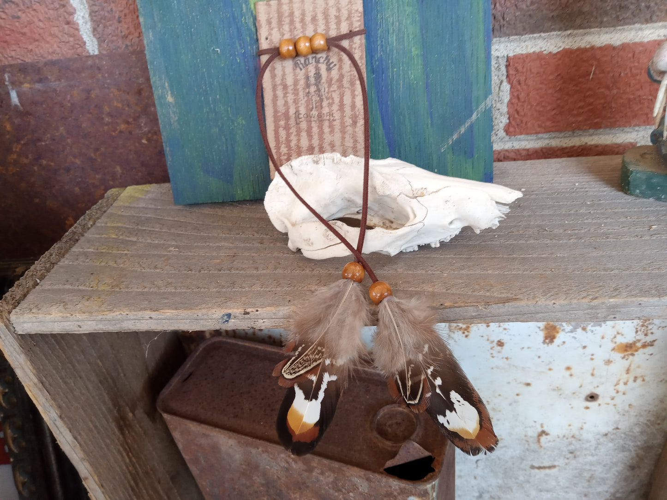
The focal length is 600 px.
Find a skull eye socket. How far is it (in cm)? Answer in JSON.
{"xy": [381, 214], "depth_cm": 34.5}
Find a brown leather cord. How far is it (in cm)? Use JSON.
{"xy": [367, 147], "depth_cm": 33.2}
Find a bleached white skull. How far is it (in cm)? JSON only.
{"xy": [390, 205], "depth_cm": 33.3}
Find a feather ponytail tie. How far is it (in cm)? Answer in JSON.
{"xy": [391, 347], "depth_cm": 28.8}
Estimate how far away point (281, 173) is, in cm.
33.9
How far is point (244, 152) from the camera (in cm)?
38.6
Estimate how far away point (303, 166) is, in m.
0.341
